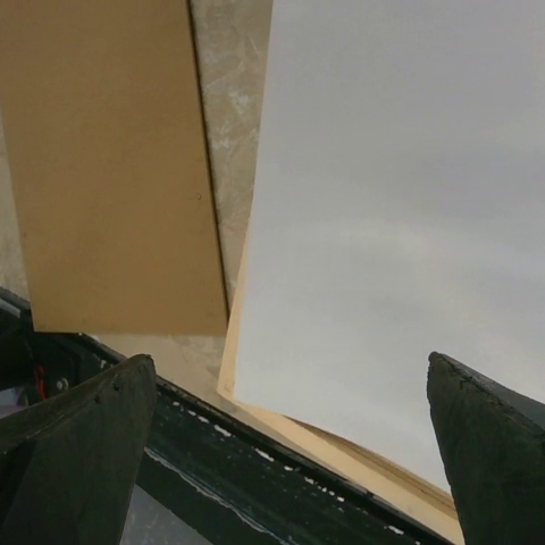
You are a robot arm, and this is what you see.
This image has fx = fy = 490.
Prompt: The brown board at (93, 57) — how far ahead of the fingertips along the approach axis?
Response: About 35.9 cm, forward only.

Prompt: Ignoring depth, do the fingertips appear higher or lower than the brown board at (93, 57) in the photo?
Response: In the photo, the fingertips appear lower than the brown board at (93, 57).

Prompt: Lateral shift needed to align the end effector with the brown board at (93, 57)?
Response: Just about 17.6 cm to the left.

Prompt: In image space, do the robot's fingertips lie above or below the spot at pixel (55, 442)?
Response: The robot's fingertips appear above the spot at pixel (55, 442) in the image.

